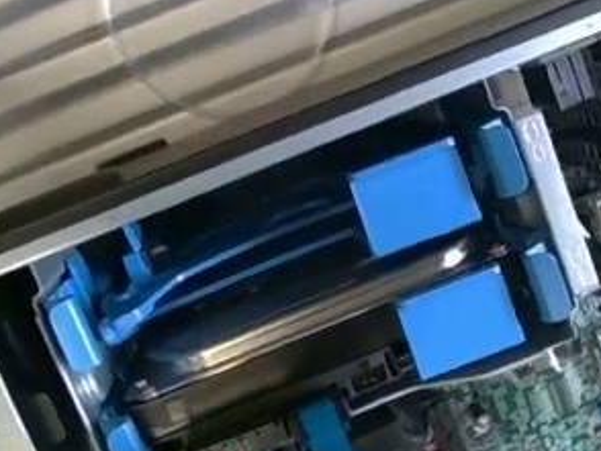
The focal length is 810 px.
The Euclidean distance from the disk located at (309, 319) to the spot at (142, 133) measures seven inches.
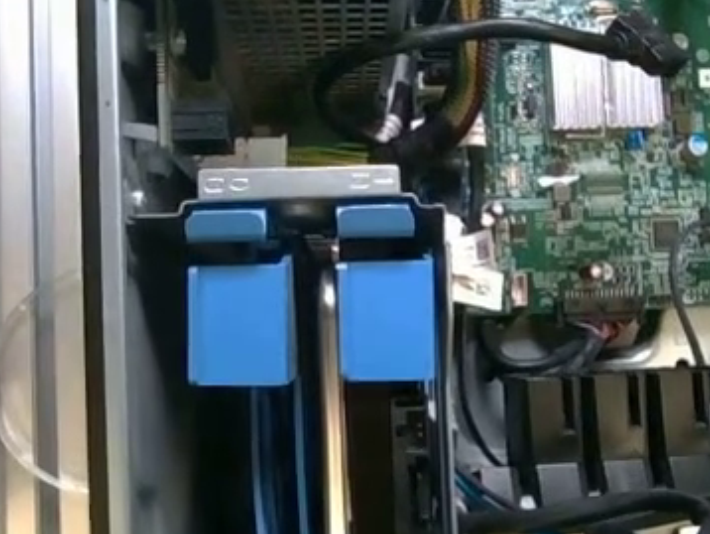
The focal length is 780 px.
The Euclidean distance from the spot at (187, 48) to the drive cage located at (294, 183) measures two inches.
